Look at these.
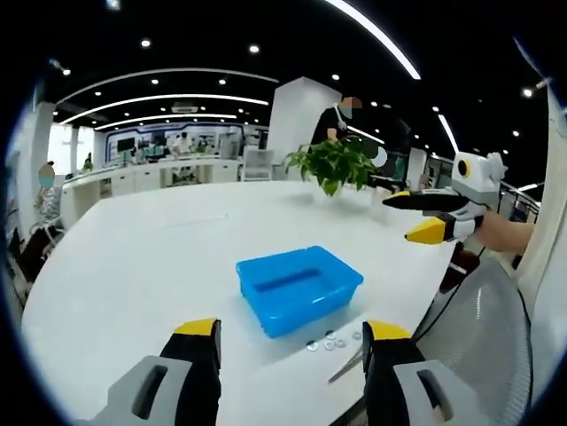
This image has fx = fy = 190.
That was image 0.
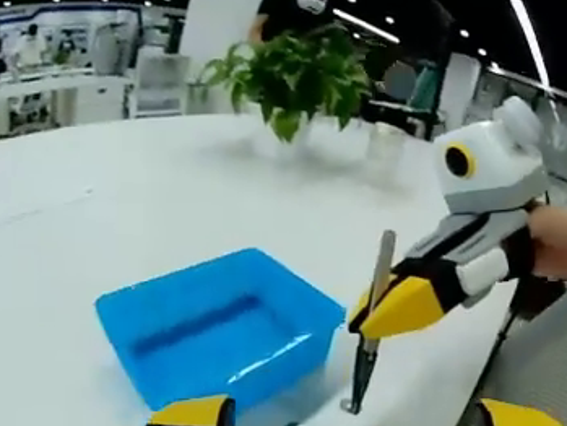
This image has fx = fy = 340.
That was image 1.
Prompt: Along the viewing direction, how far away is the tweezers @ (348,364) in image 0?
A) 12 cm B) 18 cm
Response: B)

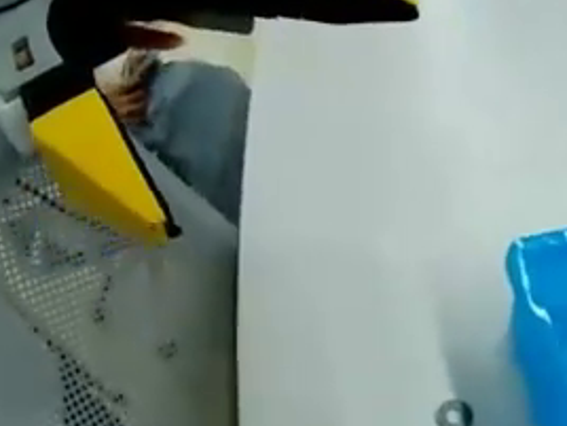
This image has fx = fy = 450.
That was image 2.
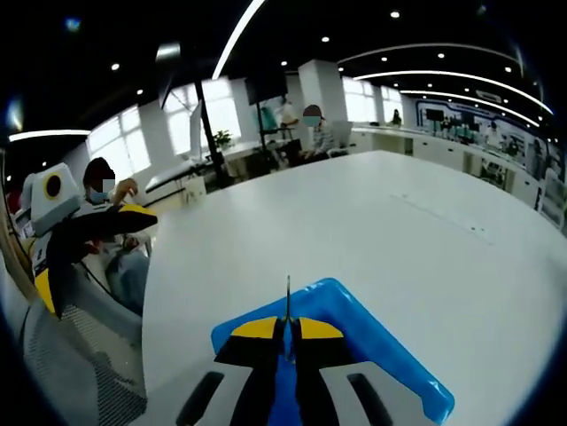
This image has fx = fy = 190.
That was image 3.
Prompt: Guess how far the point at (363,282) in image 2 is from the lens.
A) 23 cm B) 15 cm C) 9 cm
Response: A)

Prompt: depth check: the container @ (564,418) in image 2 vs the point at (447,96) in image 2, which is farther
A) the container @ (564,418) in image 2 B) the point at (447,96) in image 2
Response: B)

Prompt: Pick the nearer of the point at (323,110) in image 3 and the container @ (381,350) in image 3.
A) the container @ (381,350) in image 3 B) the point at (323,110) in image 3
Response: A)

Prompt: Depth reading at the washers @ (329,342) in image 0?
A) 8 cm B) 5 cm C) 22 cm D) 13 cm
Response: C)

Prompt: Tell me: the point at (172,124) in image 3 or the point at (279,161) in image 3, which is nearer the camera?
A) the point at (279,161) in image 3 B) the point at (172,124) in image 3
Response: A)

